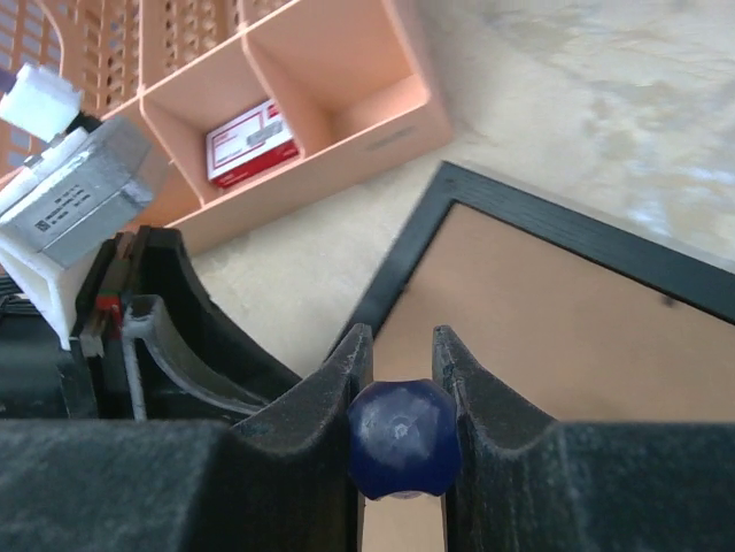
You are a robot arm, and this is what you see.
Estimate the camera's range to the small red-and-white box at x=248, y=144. 32.9 cm
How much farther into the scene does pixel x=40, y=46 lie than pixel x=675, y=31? 20.7 cm
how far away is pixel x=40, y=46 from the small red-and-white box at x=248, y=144 27.6 cm
